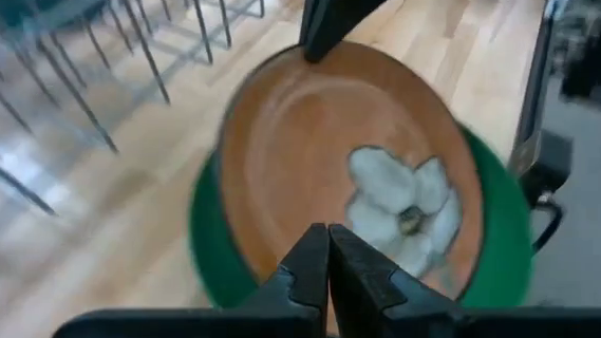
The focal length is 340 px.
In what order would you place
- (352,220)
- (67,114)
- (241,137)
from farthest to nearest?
(67,114) > (352,220) > (241,137)

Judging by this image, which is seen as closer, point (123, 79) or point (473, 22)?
point (123, 79)

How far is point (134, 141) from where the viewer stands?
344mm

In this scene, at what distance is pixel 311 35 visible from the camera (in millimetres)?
240

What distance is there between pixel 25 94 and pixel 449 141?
0.449 meters

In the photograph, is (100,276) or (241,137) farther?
(100,276)

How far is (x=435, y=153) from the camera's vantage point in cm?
27.5

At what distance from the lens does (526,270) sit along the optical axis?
0.235 metres

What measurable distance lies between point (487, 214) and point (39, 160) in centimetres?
40.7

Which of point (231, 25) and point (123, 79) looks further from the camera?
point (231, 25)

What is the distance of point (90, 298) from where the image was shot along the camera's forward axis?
0.252m

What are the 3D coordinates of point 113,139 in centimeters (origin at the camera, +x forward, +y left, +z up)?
(34.5, 19.1, 3.0)

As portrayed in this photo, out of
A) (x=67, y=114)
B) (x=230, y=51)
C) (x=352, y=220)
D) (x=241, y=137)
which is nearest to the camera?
(x=241, y=137)

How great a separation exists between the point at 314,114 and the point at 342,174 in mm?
48

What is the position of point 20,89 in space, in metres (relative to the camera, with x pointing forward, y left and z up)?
(0.388, 0.322, 0.092)

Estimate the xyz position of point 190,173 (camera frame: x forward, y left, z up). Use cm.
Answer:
(32.0, 10.3, -0.5)

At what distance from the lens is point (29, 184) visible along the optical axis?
313 mm

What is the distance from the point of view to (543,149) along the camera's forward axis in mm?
265

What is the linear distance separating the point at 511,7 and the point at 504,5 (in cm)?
1.0

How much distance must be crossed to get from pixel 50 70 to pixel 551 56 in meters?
0.606

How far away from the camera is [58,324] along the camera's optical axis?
242mm

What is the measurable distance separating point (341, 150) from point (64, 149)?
280 mm

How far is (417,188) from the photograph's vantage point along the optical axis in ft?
0.865
